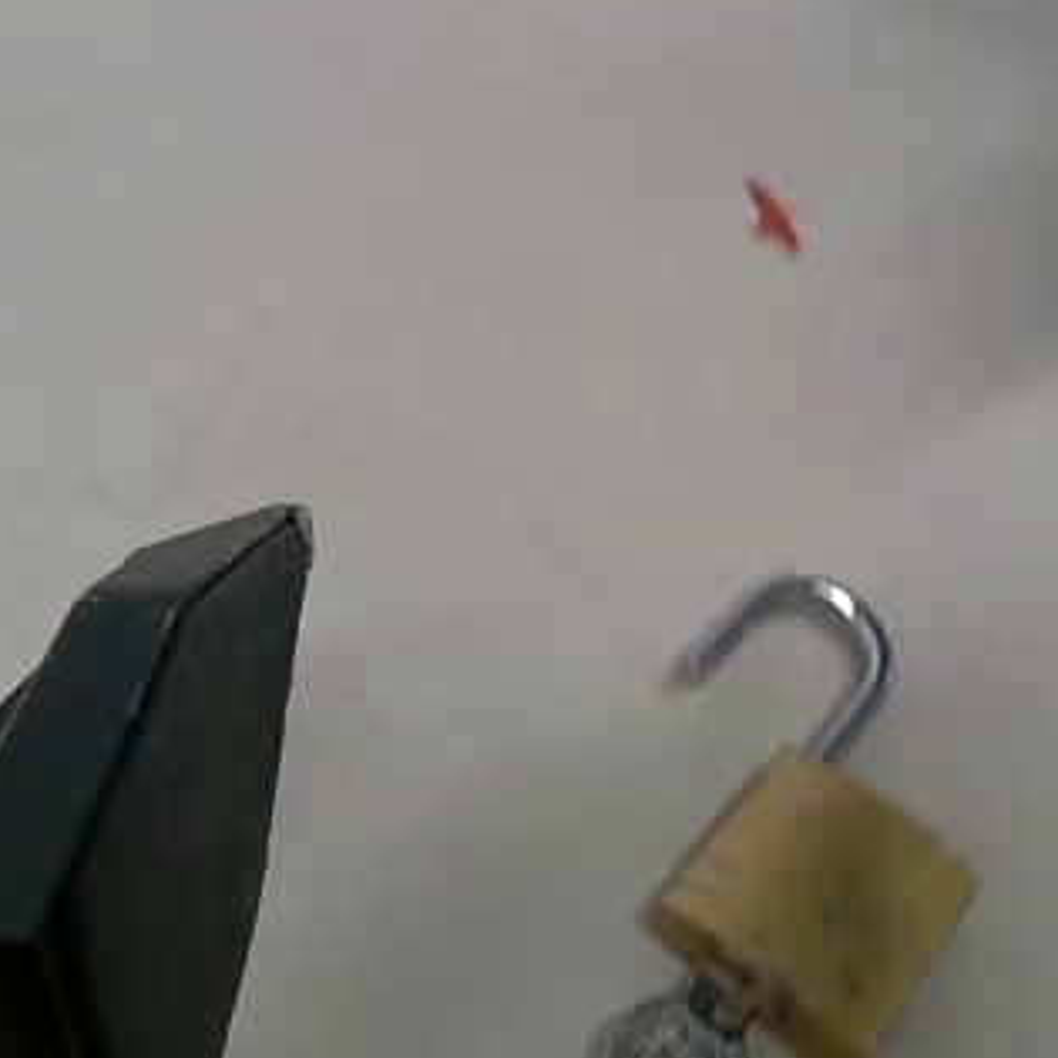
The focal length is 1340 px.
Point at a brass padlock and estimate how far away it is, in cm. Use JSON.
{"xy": [807, 911], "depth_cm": 12.1}
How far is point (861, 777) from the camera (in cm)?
13.3
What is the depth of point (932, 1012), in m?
0.118
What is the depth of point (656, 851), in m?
0.124
